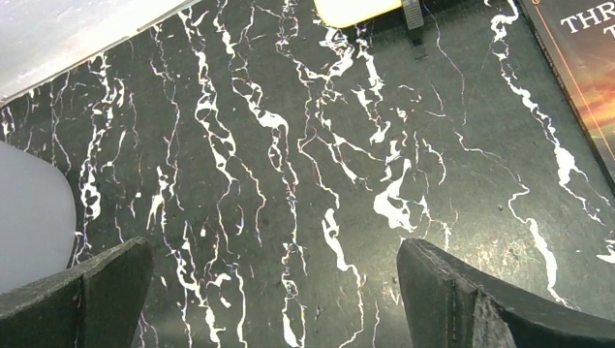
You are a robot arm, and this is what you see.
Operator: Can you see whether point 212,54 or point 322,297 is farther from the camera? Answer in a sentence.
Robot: Between point 212,54 and point 322,297, the greater distance from the camera belongs to point 212,54.
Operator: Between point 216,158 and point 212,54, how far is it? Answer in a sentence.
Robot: The segment joining point 212,54 and point 216,158 has a length of 11.6 centimeters.
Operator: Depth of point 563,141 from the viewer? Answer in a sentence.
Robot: Seen from the camera, point 563,141 lies at a depth of 30.9 centimeters.
